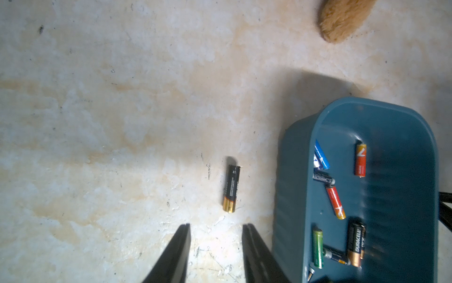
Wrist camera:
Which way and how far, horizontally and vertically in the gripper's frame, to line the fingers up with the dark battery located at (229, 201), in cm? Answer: 1.1 centimeters right / 4.6 centimeters down
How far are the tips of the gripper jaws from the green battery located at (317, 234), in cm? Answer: 17.3 centimeters
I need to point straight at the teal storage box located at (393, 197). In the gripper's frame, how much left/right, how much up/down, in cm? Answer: 22.1 centimeters right / 6.2 centimeters down
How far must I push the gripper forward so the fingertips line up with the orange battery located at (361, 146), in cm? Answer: 13.1 centimeters
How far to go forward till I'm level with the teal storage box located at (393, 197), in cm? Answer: 8.7 centimeters
